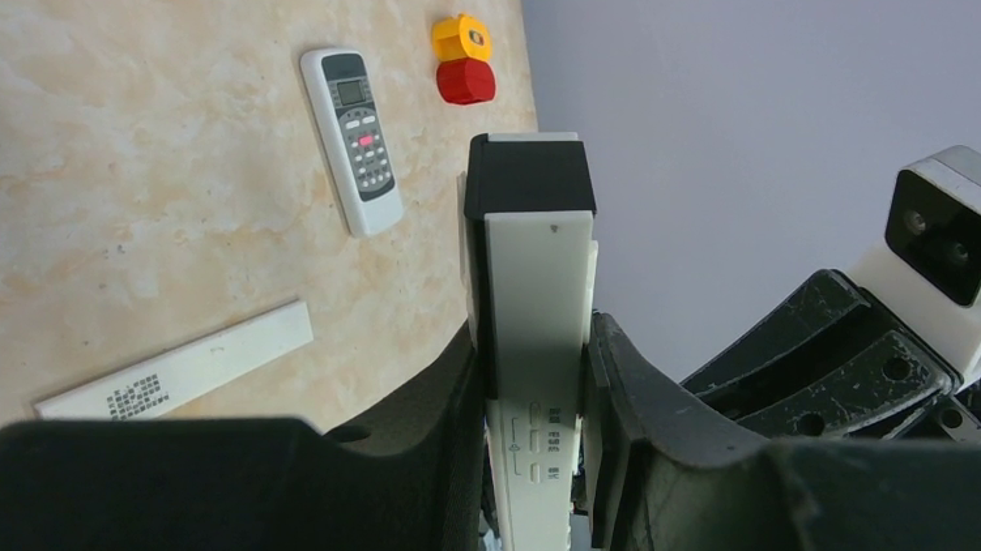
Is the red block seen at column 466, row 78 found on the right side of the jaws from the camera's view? No
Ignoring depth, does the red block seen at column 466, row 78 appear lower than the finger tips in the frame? No.
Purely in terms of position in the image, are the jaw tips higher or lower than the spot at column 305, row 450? The jaw tips are higher in the image.
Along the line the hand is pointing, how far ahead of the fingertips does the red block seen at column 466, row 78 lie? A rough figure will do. Close to 0.39 meters.
